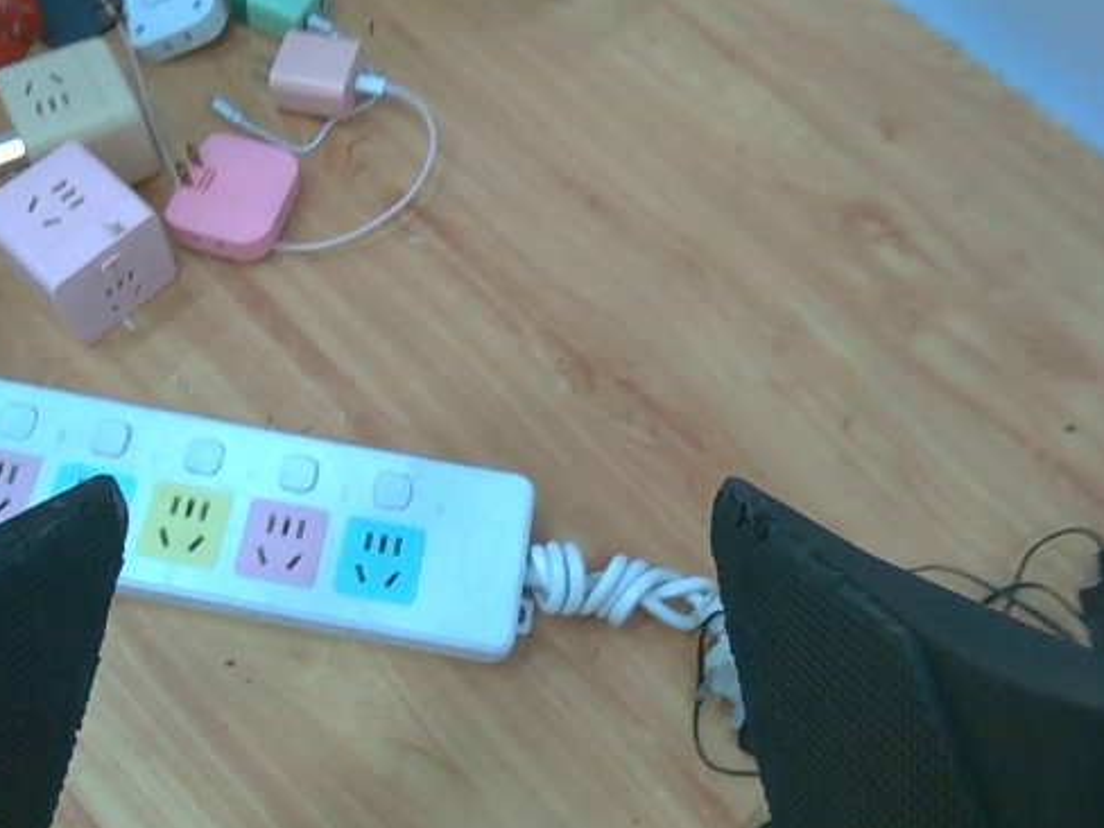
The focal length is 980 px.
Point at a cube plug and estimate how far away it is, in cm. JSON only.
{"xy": [240, 177], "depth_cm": 50.1}
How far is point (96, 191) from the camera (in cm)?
44.2
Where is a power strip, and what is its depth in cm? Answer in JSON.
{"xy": [299, 532], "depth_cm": 41.3}
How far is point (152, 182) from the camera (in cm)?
51.6
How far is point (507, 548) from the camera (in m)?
0.417
